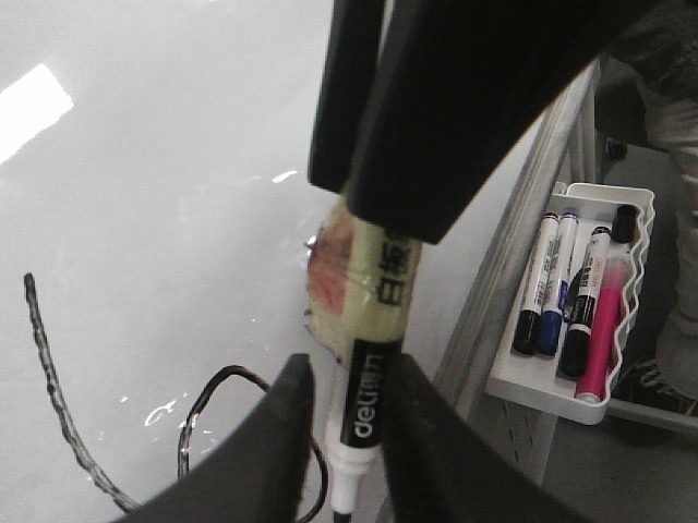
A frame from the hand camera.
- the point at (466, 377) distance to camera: 23 centimeters
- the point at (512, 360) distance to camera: 44 centimeters
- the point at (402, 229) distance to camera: 11 centimeters
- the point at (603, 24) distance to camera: 9 centimeters
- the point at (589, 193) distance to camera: 54 centimeters
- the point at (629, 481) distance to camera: 96 centimeters
